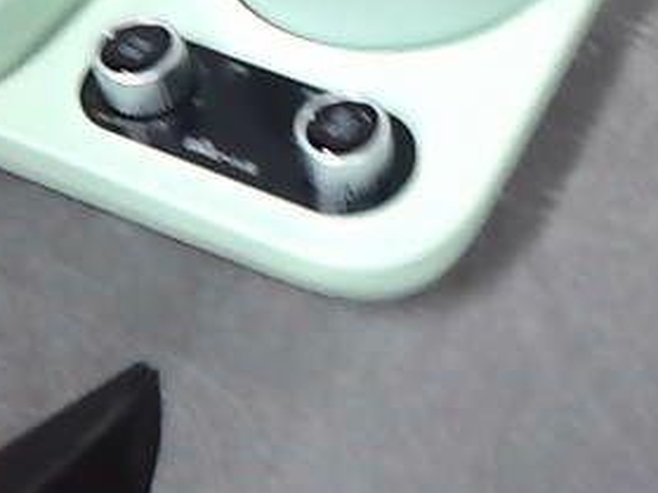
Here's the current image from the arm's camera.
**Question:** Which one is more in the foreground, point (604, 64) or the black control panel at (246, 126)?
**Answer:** Weighing point (604, 64) against the black control panel at (246, 126) for camera distance, the nearer is the black control panel at (246, 126).

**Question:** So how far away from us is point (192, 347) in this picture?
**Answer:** Seen from the camera, point (192, 347) lies at a depth of 40.9 centimetres.

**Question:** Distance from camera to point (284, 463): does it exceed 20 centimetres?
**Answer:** Yes.

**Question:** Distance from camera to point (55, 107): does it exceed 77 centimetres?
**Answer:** No.

